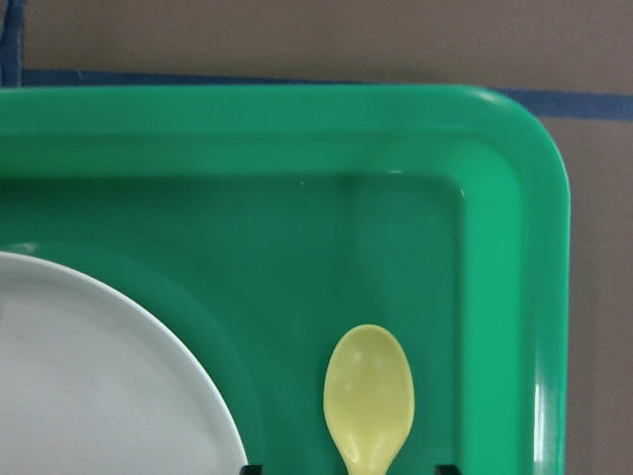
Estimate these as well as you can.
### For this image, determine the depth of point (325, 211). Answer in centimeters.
17.5 centimeters.

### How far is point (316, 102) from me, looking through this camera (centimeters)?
Depth: 14.1 centimeters.

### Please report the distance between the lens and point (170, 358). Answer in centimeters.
Roughly 16.4 centimeters.

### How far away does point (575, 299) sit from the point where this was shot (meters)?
0.181 meters from the camera.

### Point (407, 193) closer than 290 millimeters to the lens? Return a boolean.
True

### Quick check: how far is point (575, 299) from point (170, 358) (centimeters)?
Around 15.6 centimeters.

